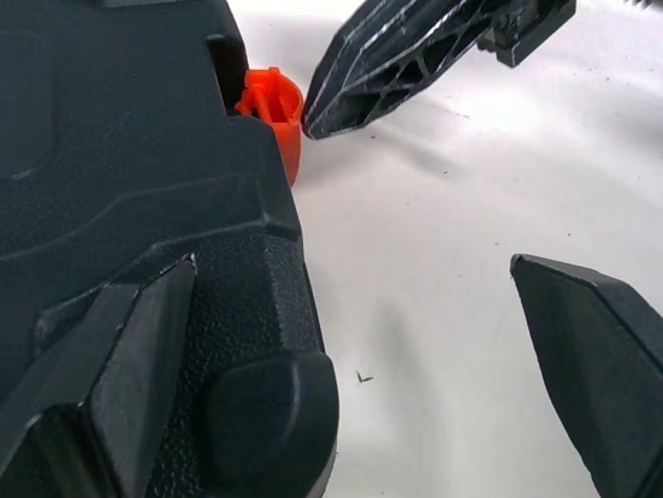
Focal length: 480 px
What depth would a depth sensor at the camera report for the latch at [270, 108]? (in meters) Tell me briefly.
Answer:
Looks like 0.153 metres.
Is it the surface at [471, 144] or the surface at [428, 354] that's farther from the camera? Tell me briefly.
Answer:
Looks like the surface at [471, 144].
Which is the more faraway one, the surface at [249, 236] or the surface at [59, 89]? Answer in a sentence.
Answer:
I think the surface at [59, 89].
From where this photo was taken, how far away is the surface at [659, 462]? (in meters) Answer in a sentence.
Answer:
It's 0.065 metres away.
Need the closer of the surface at [301, 298] and the surface at [475, 214] to the camera. Tell me briefly.
Answer:
The surface at [301, 298], I think.
The latch at [270, 108] from the surface at [475, 214], distance? (in meters) Tell me briefly.
Answer:
approx 0.096 metres
Find the distance between the surface at [59, 89] and the surface at [301, 298]. (in meters) Tell me briefly.
Answer:
Looks like 0.092 metres.
Find the distance between the surface at [249, 236] and the surface at [471, 144]. (in meters) Answer in a sentence.
Answer:
It comes to 0.145 metres.
